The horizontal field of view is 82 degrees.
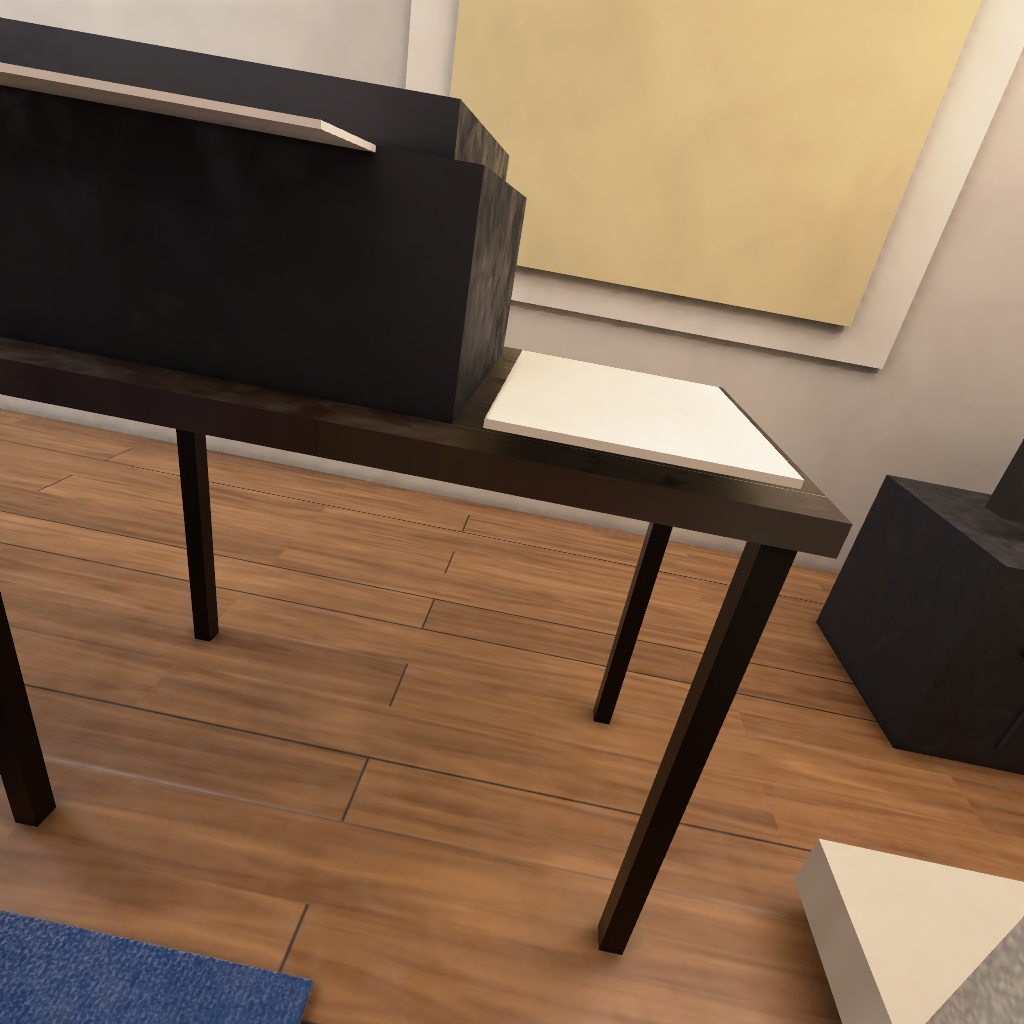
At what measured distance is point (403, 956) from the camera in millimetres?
786

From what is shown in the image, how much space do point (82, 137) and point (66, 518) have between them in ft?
4.637

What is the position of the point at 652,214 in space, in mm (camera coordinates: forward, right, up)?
(1613, 388, 821)

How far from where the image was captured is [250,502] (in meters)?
1.826

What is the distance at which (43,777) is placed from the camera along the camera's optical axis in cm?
85.0

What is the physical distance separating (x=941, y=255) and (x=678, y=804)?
67.85 inches

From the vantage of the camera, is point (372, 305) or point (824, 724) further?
point (824, 724)

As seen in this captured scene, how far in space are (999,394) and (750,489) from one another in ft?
5.812

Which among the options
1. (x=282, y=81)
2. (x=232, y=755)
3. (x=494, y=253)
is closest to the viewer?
(x=282, y=81)

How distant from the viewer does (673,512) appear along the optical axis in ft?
1.693

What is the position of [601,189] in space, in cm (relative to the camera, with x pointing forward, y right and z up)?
(160.2, 24.5, 88.4)

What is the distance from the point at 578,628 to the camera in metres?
1.515

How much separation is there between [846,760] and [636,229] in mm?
1423

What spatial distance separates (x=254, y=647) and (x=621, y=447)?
1076 millimetres

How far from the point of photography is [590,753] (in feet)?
3.776

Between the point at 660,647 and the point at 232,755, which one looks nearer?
the point at 232,755

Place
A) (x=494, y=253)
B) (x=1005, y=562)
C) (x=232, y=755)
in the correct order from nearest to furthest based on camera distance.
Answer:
(x=494, y=253) → (x=232, y=755) → (x=1005, y=562)

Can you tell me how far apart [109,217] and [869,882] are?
121.3 centimetres

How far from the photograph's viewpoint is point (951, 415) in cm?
179.5

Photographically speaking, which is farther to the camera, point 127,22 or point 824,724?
point 127,22

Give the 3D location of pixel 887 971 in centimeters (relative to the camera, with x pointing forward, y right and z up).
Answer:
(72.5, 46.6, -57.0)

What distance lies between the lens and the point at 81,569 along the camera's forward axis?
140.0cm

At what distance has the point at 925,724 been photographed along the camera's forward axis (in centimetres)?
127.0
